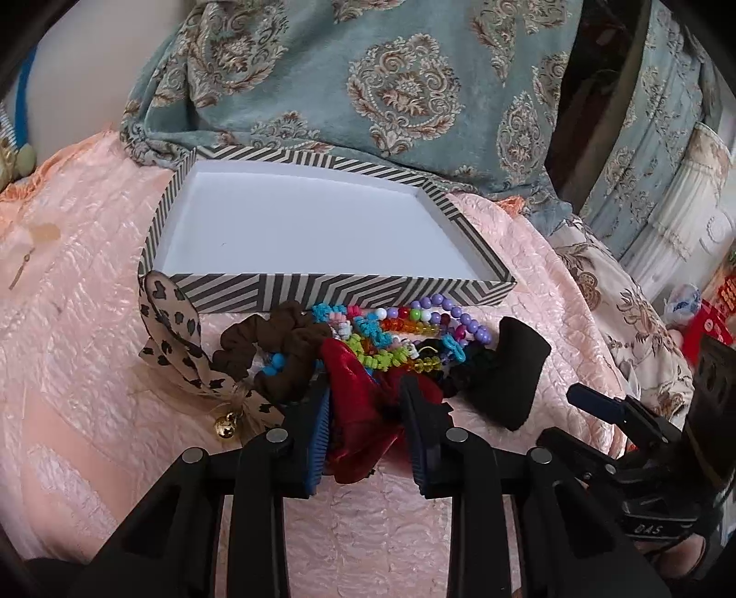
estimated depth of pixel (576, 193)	802 millimetres
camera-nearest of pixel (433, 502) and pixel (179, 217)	pixel (433, 502)
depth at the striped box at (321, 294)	187 millimetres
